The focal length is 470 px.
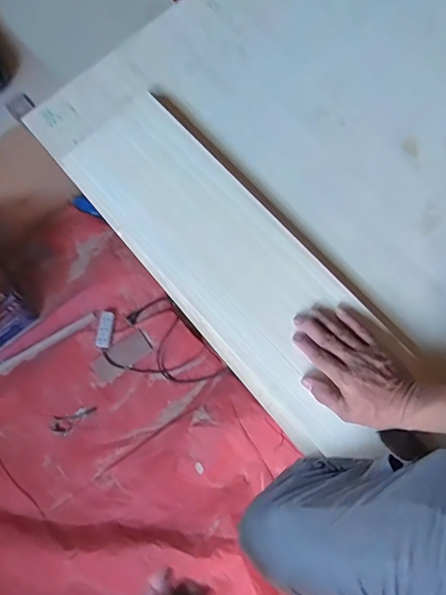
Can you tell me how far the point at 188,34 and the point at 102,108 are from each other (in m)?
0.198

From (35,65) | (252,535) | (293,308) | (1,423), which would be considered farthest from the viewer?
(1,423)

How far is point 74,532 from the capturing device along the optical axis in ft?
4.414

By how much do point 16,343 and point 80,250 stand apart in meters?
0.360

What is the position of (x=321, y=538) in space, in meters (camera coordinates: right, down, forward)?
(0.110, 0.270, 0.531)

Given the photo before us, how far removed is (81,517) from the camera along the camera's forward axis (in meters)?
1.358

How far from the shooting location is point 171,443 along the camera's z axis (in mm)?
1396

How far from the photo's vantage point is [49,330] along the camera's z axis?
152.2 centimetres

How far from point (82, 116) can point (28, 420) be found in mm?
1010

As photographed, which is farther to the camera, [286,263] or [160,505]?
[160,505]

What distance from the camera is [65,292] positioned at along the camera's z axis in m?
1.545

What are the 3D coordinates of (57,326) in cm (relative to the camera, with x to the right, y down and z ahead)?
(-53.5, 9.2, 152.6)

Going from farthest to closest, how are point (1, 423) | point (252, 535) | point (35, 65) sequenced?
point (1, 423), point (35, 65), point (252, 535)

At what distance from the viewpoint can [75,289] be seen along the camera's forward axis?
1.549 meters

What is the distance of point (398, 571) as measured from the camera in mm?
493

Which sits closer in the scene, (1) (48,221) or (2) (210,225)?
(2) (210,225)

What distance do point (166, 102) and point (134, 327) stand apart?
0.855 metres

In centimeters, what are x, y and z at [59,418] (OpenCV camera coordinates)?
(-49.9, 37.0, 144.5)

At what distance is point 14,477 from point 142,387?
1.513 ft

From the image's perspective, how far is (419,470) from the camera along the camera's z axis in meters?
0.537

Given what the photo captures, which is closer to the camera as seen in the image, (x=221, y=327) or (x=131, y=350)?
(x=221, y=327)

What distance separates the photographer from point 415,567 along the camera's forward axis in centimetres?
48.9

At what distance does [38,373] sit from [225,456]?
2.084 feet
